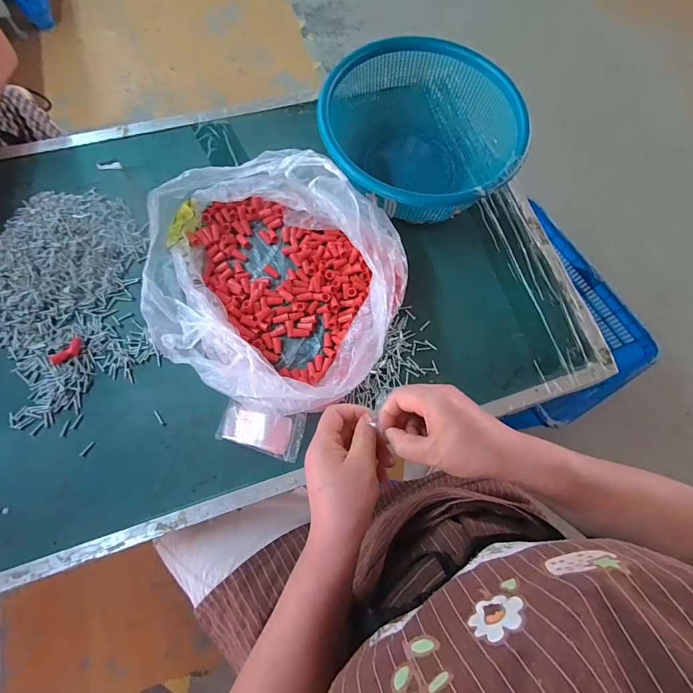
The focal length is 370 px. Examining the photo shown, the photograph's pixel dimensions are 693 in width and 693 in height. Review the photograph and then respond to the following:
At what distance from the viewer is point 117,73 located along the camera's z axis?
5.257 ft

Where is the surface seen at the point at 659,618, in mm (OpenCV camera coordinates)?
(148, 129, 177)

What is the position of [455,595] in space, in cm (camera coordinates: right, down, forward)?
(6.9, 15.7, 23.7)

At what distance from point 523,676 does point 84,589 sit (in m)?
1.35

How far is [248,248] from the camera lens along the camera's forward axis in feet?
1.81

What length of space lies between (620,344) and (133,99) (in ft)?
6.75

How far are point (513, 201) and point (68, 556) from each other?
77.1 centimetres

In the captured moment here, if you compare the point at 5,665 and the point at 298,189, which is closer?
the point at 298,189

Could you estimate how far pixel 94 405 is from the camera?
1.554 ft

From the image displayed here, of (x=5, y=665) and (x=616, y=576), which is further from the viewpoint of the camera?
(x=5, y=665)

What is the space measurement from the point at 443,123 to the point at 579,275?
28.69 inches

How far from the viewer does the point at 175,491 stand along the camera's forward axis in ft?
1.48

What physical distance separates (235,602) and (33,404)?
34.4 centimetres

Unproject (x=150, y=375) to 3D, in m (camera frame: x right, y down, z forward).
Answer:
(-0.255, 0.038, 0.488)

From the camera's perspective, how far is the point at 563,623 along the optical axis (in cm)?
17.6

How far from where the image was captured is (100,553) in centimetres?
42.4

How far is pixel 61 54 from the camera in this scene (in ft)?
5.25

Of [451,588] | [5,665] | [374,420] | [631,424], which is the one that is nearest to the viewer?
[451,588]

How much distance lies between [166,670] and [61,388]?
0.99 m

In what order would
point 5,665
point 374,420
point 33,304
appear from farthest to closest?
point 5,665 → point 33,304 → point 374,420

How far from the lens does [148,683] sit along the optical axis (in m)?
1.00

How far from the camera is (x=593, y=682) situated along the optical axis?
149mm

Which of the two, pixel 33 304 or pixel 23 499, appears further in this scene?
pixel 33 304
